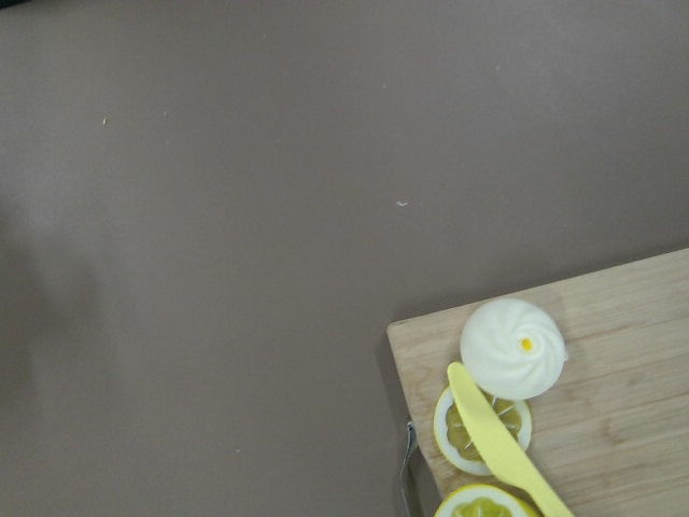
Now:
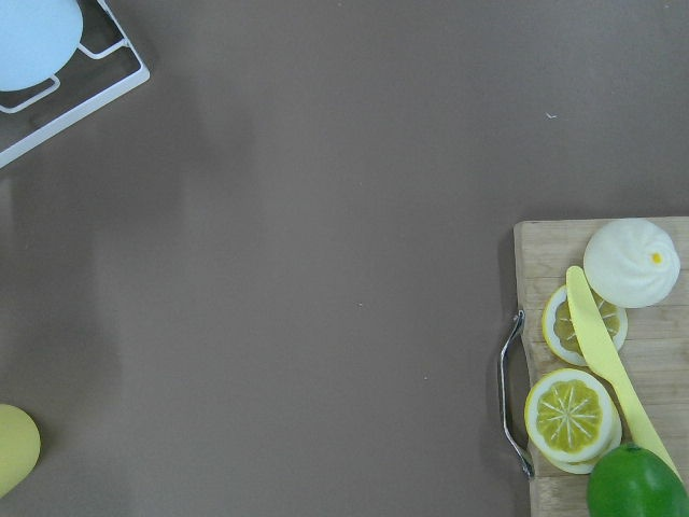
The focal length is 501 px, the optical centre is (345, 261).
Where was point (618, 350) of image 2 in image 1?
[526, 449]
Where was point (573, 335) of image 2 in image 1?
[470, 442]
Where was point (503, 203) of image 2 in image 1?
[371, 305]
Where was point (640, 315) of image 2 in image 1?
[542, 401]
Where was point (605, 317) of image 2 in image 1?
[502, 413]
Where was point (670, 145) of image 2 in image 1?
[537, 203]
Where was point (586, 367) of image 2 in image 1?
[492, 477]
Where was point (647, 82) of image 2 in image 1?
[497, 144]
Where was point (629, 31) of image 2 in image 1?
[466, 98]
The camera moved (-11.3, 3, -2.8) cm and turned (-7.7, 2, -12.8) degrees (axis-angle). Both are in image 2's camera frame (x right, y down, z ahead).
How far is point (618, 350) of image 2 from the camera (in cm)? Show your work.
Match in image 1: (526, 449)
Lens distortion: small
With the camera's turn undone = (526, 449) rotated by (7.7, -2, 12.8) degrees = (463, 406)
Disparity in x = 463 - 618 = -155 px
Pixels from centre = 463 - 345 = 118 px
Depth = (focal length · move right - pixels from centre · move ahead) / disparity = (501 · (-11.3) - 118 · (-2.8)) / (-155) = (-5661.3 - (-330.4)) / (-155) = -5330.9 / (-155) = 34.4 cm
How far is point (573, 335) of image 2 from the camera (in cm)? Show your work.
Match in image 1: (470, 442)
Lens distortion: small
With the camera's turn undone = (470, 442) rotated by (7.7, -2, 12.8) degrees = (413, 388)
Disparity in x = 413 - 573 = -160 px
Pixels from centre = 413 - 345 = 68 px
Depth = (focal length · move right - pixels from centre · move ahead) / disparity = (501 · (-11.3) - 68 · (-2.8)) / (-160) = (-5661.3 - (-190.4)) / (-160) = -5470.9 / (-160) = 34.2 cm
